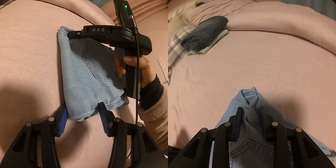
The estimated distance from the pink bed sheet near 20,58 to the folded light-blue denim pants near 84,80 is 117 millimeters.
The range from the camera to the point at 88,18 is 298 millimeters.
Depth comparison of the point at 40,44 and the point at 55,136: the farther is the point at 40,44.
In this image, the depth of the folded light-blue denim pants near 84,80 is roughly 138 millimeters.
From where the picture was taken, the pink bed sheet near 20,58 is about 90 millimeters away.
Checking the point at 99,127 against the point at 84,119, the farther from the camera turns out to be the point at 99,127.
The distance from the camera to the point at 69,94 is 111 millimeters.
